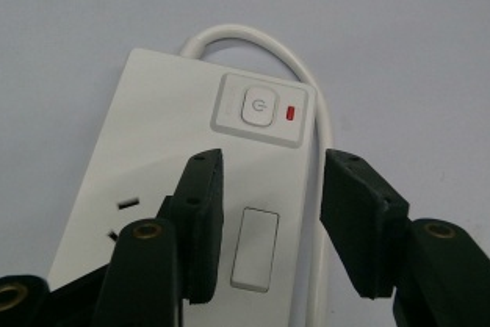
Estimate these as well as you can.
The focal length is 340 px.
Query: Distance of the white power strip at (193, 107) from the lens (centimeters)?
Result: roughly 14.2 cm
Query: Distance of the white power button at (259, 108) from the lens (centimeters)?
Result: roughly 14.3 cm
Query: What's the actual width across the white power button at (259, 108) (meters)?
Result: roughly 0.014 m
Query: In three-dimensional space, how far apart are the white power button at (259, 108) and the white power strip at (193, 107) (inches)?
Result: roughly 1.1 in
